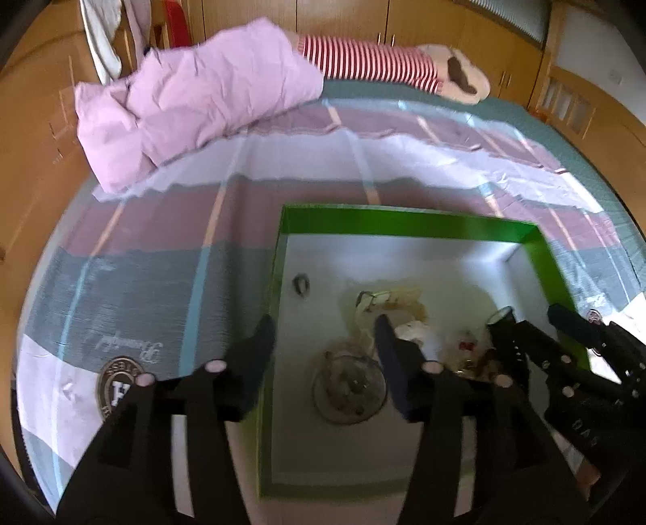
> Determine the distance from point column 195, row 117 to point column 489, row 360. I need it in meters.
The distance is about 0.532m.
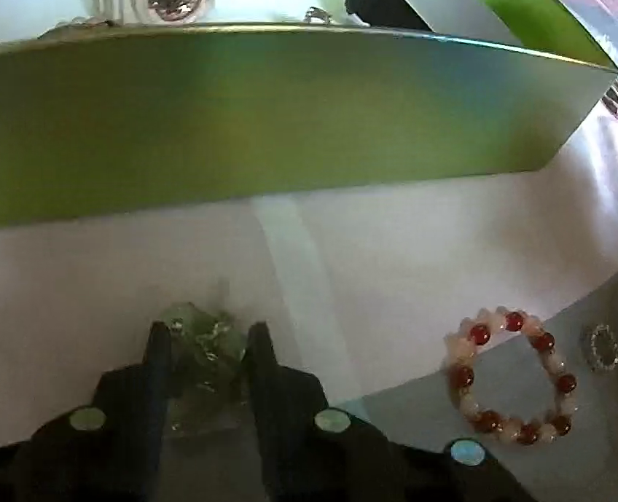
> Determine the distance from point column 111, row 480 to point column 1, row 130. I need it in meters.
The distance is about 0.088m.
